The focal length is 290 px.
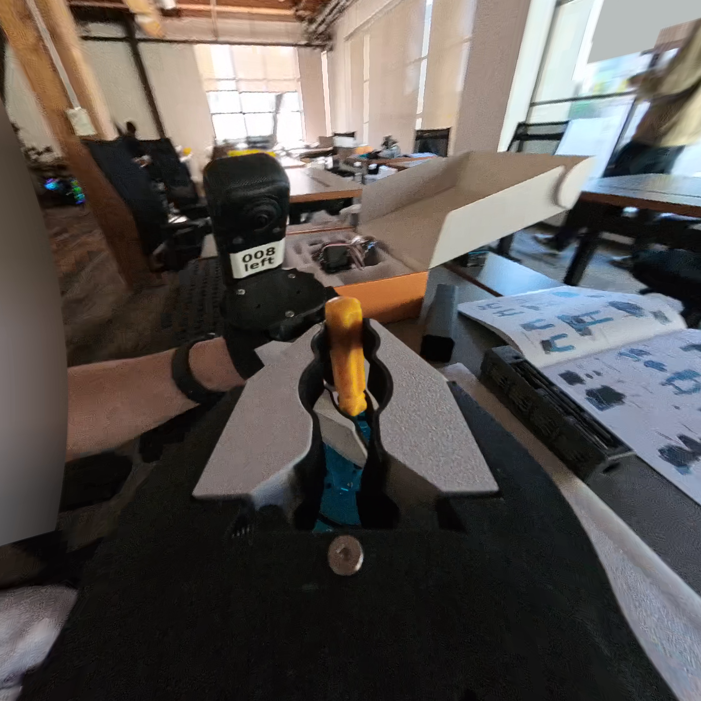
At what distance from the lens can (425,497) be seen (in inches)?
2.54

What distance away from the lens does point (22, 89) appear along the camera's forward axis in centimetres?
458.0

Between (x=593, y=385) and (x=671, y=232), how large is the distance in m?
1.119

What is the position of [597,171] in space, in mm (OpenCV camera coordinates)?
(2565, -1857, 3050)

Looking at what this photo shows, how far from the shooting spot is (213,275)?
650 mm

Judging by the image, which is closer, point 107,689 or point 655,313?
point 107,689

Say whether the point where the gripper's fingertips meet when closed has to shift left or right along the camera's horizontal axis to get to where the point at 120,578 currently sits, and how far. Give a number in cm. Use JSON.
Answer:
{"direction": "left", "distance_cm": 3.8}

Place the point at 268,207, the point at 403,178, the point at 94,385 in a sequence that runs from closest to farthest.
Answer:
the point at 268,207, the point at 94,385, the point at 403,178

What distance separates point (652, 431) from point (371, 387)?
0.382m

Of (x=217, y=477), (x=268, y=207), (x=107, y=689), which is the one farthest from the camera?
(x=268, y=207)

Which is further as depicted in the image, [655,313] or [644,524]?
[655,313]

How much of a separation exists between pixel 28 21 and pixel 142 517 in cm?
284.1

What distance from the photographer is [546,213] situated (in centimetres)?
51.5

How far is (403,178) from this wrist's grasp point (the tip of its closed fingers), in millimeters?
691

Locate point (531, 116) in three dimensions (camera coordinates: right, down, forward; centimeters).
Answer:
(219.5, -284.7, 357.6)

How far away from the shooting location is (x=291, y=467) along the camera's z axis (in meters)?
0.069

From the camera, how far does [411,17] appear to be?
4.753 m

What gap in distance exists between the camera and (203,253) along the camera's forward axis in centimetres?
84.5

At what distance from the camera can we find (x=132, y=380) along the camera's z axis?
0.945ft

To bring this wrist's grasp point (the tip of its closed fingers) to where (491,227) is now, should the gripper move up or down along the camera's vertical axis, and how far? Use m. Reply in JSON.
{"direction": "up", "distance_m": 0.191}

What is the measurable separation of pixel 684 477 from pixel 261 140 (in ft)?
17.294

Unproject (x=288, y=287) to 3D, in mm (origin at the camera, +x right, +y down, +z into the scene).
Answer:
(-46, -47, 216)

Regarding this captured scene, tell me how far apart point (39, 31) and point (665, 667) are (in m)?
2.999

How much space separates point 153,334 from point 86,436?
1841mm

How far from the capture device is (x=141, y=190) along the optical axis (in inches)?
67.57

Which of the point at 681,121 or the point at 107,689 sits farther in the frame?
the point at 681,121

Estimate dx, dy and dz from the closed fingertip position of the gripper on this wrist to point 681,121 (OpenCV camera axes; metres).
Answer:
(2.186, -1.498, 1.790)
